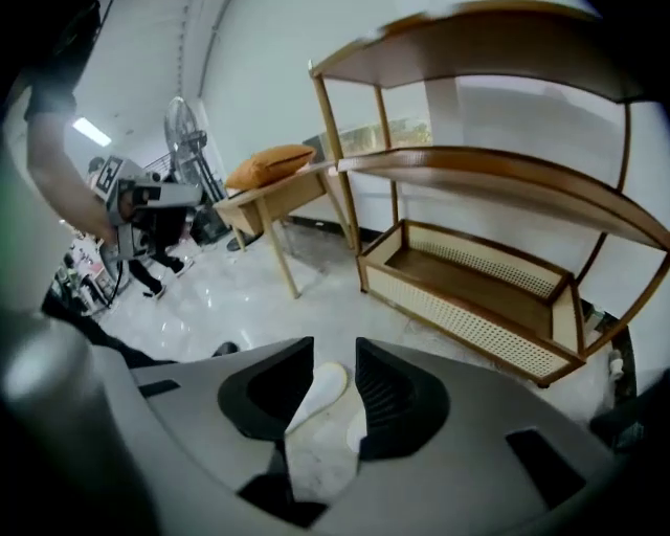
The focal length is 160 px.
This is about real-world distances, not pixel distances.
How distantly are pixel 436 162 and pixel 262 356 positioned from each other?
0.883 ft

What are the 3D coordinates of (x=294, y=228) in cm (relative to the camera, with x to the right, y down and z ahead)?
(-33.9, -29.9, 128.1)

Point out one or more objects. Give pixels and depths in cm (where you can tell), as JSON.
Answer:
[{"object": "white slipper", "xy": [318, 393], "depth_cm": 35.1}, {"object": "curved wooden rack", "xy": [497, 173]}]

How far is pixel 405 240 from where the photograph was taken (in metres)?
0.627

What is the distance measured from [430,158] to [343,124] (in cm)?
84.3

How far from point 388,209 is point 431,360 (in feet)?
2.116

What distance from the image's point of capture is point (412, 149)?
0.370 m

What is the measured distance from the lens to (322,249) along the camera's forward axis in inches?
35.73

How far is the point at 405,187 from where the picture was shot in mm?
499

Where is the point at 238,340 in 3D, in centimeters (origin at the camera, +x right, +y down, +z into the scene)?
(-38.8, 30.6, 53.8)

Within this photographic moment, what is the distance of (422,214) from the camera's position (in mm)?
529

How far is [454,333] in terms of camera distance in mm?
321

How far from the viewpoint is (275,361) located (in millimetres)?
65

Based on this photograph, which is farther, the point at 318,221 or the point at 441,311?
the point at 318,221

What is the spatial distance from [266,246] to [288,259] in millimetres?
355

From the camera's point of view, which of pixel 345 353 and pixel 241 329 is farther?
pixel 241 329

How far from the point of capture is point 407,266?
0.576 m

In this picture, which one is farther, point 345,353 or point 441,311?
point 345,353
